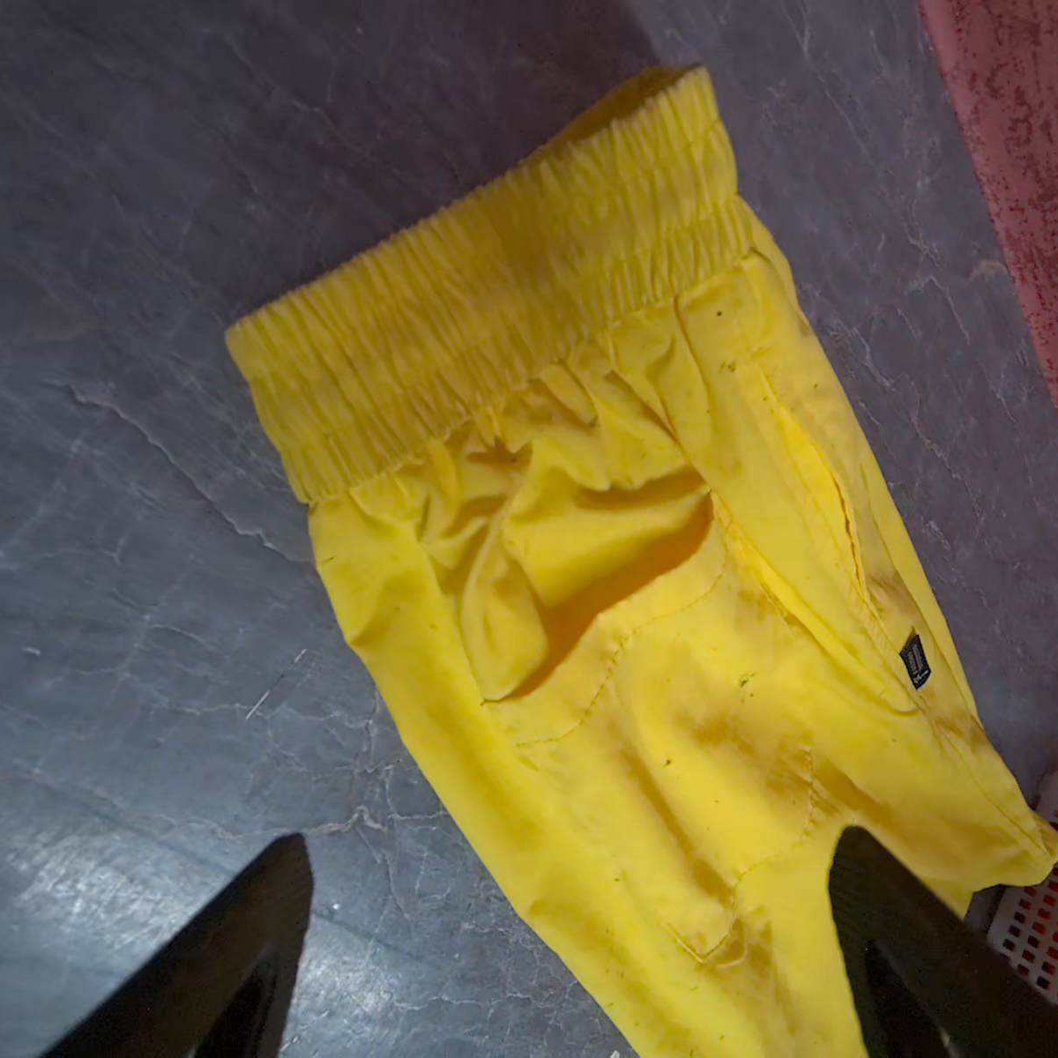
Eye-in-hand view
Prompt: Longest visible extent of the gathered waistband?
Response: around 14.4 cm

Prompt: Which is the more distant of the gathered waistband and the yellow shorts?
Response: the yellow shorts

